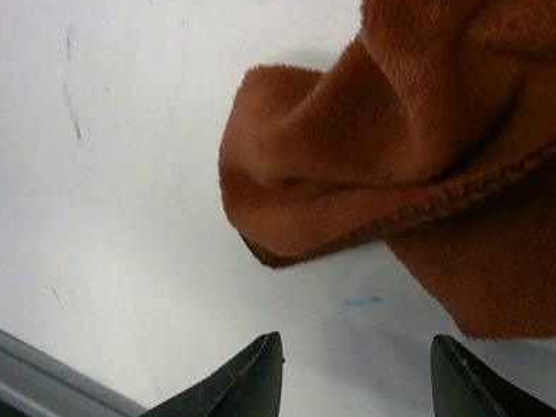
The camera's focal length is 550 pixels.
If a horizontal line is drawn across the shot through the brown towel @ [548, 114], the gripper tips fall below it.
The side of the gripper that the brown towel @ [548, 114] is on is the right.
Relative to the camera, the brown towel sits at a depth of 10.4 centimetres.
